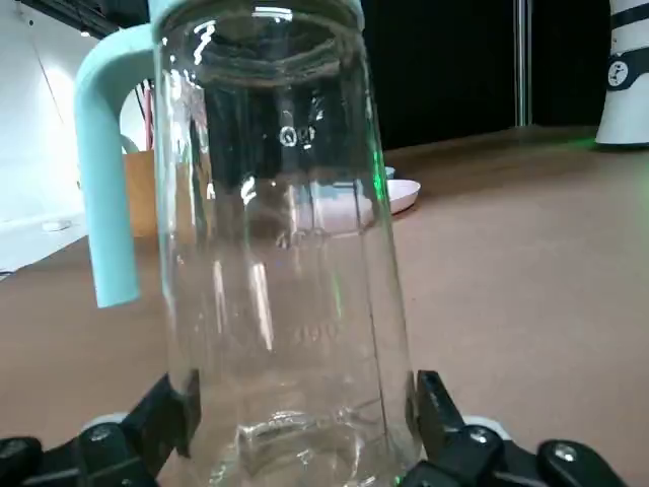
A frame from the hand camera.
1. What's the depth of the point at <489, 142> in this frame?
103.9 cm
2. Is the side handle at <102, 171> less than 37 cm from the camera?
Yes
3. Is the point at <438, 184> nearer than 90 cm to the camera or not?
Yes
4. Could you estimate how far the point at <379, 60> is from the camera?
117.1 cm
